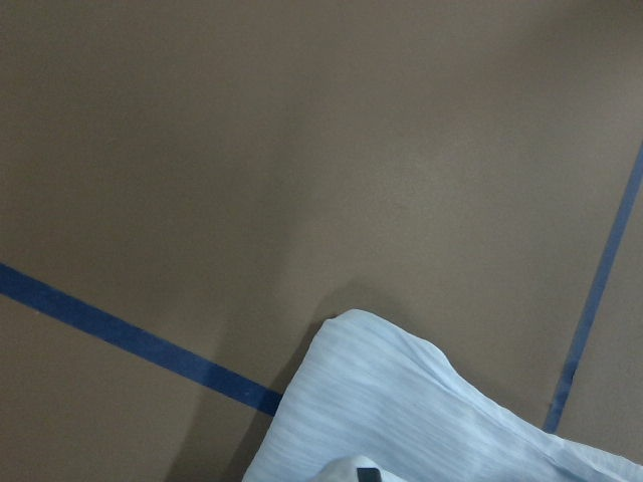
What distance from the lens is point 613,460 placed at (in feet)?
0.876

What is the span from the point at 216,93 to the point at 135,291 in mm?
90

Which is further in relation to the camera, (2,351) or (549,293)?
(549,293)

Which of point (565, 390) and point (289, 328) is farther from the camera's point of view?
point (565, 390)

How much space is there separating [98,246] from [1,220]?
3.4 cm

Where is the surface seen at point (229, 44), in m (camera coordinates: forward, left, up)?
(0.204, 0.040, 0.087)

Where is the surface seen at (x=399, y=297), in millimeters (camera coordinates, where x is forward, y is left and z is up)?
(227, -38, -26)

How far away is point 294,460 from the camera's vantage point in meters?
0.195

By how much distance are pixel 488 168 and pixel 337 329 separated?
123 mm

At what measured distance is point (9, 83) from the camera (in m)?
0.174

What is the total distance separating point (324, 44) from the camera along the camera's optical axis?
0.220m

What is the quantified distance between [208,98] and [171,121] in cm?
1.9

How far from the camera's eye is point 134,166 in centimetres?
18.8

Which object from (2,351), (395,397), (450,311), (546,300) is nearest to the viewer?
(2,351)

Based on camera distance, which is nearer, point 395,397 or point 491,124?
point 395,397

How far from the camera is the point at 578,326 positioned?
0.267m

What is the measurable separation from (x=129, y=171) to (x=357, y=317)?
11.3 cm

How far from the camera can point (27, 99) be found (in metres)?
0.176

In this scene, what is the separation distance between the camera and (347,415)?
19.9cm

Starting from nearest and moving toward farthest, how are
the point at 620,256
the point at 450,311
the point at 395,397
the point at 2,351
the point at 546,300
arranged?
1. the point at 2,351
2. the point at 395,397
3. the point at 450,311
4. the point at 546,300
5. the point at 620,256

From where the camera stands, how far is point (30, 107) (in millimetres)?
176

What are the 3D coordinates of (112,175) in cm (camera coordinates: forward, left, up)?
(18.5, 8.3, 2.7)

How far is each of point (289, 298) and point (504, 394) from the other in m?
0.129
